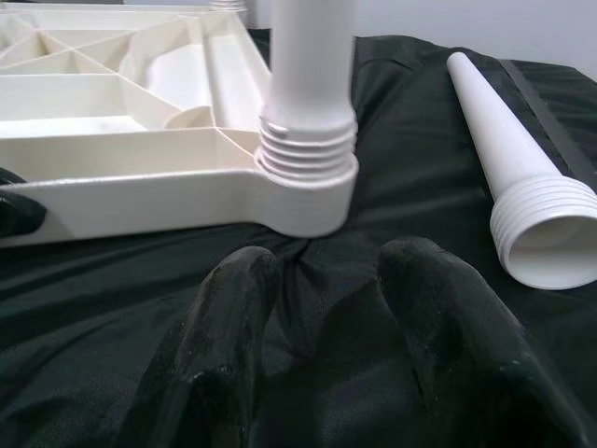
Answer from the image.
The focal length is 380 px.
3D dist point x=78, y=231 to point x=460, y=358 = 16 cm.
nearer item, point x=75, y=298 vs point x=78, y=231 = Point x=75, y=298.
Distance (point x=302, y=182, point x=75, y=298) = 10 cm.
